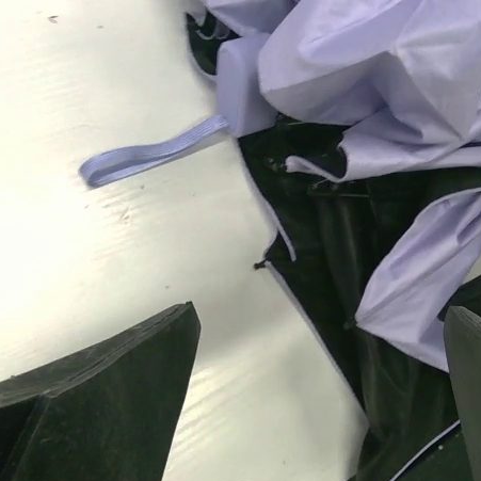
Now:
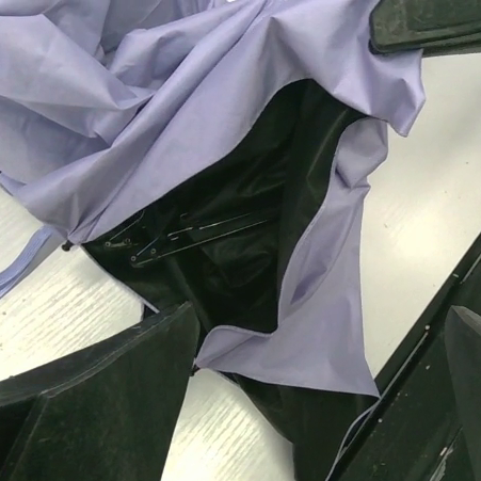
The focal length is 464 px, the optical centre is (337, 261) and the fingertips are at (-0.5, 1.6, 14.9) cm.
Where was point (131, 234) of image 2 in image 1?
[290, 159]
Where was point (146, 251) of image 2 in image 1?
[304, 185]
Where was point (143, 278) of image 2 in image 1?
[287, 208]
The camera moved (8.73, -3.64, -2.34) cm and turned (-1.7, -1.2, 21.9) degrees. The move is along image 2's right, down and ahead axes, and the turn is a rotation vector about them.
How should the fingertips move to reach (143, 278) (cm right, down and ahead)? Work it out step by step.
Same point in image 1: (287, 208)
Lens distortion: small
With the camera's turn undone = (287, 208) rotated by (1.7, 1.2, -21.9) degrees = (278, 215)
Shift in x = 278 - 143 = 135 px
Pixels from centre = 278 - 337 = -59 px
Depth = (focal length * move right - pixels from centre * move ahead) / shift = (464 * 8.73 - (-59) * (-2.34)) / 135 = (4050.72 - 138.06) / 135 = 3912.66 / 135 = 29.0 cm
Right of the camera = (x - centre x) * depth / focal length = (143 - 337) * 29.0 / 464 = -12.1 cm
Down from the camera = (y - centre y) * depth / focal length = (278 - 261) * 29.0 / 464 = 1.1 cm
Offset = (right, down, depth) - fingertips = (-12.1, 1.1, 29.0) - (-0.5, 1.6, 14.9) = (-11.6, -0.5, 14.1) cm
Is that point where the fingertips would close? no
